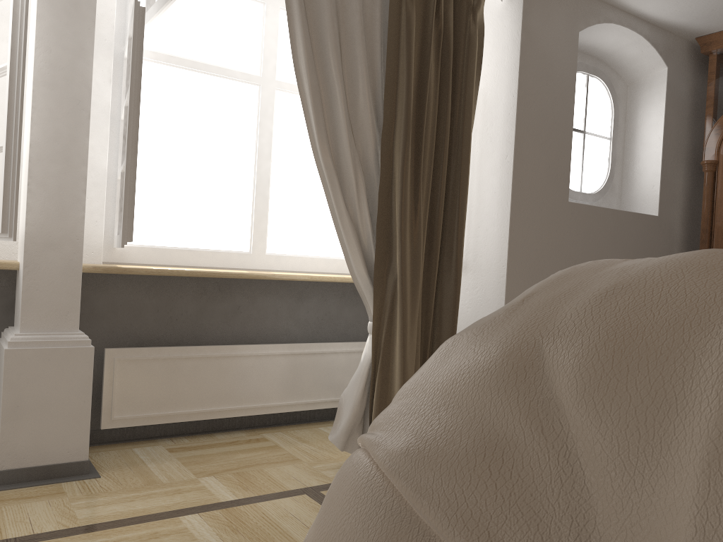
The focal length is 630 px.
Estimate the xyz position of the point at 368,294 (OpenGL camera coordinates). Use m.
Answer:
(0.03, -0.10, -2.72)

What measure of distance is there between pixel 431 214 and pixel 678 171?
1807 mm

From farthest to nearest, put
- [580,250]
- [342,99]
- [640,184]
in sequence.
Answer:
[640,184] > [580,250] > [342,99]

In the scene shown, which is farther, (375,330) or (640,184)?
(640,184)

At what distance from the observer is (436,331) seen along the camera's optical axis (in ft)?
9.36

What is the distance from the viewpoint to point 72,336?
2360mm

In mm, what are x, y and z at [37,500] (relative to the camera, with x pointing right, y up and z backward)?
(-1105, -783, -2133)

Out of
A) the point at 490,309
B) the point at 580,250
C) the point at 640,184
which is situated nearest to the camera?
the point at 490,309

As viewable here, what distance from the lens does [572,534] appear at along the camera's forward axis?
1.10ft

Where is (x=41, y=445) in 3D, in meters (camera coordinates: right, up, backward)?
(-1.18, -0.64, -2.30)

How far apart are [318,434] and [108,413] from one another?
100 centimetres

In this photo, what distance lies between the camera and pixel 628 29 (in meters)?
3.38

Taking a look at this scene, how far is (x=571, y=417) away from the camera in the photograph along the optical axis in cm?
36

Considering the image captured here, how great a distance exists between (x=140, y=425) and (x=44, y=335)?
0.77 metres

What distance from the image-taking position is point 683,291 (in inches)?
15.9

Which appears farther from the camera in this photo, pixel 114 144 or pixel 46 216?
pixel 114 144

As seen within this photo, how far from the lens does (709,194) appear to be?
11.7 feet

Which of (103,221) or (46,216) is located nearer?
(46,216)

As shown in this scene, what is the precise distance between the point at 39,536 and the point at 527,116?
256 cm

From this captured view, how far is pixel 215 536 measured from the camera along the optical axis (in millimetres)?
1939

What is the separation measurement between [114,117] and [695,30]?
317 cm

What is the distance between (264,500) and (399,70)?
1.80 metres

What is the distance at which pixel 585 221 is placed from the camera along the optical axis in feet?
10.6
